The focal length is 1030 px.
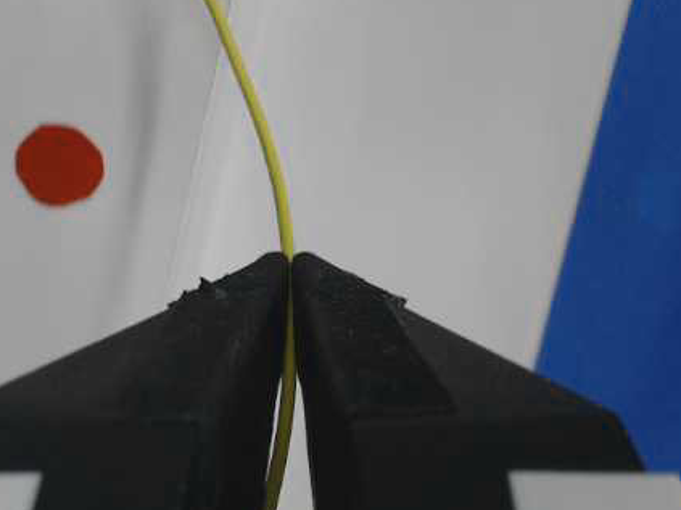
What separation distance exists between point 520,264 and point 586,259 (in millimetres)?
17

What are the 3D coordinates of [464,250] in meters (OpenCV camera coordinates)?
(0.028, -0.001, 0.237)

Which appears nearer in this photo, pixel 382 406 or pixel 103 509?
pixel 103 509

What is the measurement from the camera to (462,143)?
0.234 metres

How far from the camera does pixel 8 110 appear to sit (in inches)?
7.61

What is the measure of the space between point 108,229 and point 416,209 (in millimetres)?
71

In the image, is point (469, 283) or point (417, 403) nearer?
point (417, 403)

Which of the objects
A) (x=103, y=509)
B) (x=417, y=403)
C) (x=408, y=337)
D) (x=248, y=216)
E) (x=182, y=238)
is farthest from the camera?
(x=248, y=216)

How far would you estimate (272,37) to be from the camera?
0.739ft

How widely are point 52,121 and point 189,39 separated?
31 millimetres

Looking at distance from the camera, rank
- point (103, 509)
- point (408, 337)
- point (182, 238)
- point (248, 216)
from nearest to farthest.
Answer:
point (103, 509) < point (408, 337) < point (182, 238) < point (248, 216)

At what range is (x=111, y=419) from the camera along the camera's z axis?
0.074m

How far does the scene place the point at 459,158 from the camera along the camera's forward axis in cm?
23.4

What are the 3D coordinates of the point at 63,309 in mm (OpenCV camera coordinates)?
(-56, 11, 204)

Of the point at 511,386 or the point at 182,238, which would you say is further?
the point at 182,238

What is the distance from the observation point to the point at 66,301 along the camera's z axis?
0.667 ft

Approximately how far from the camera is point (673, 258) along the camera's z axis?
24.8 centimetres

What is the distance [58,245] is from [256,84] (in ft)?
0.190

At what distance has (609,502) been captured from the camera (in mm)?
70

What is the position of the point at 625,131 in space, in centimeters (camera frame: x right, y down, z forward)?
(6.6, -2.9, 24.1)

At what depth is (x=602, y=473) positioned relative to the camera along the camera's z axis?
0.072 metres

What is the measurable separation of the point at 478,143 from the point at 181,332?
0.465 ft

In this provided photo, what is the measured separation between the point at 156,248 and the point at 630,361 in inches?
4.69
